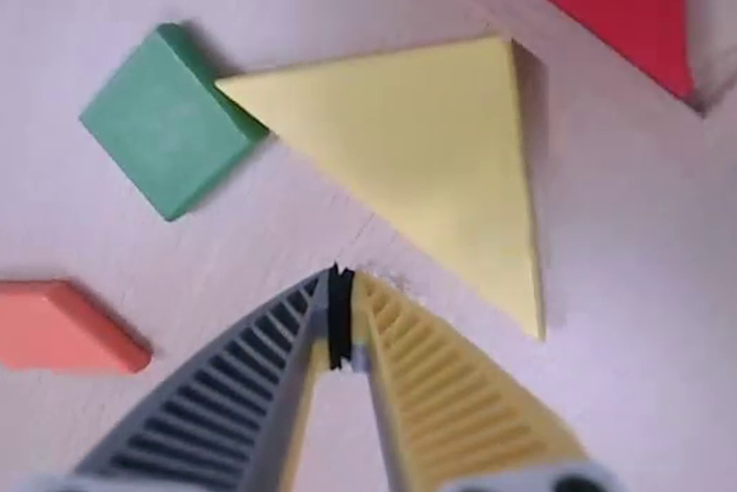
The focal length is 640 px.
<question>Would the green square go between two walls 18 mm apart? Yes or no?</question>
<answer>no</answer>
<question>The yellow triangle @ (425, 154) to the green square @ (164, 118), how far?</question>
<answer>around 65 mm</answer>
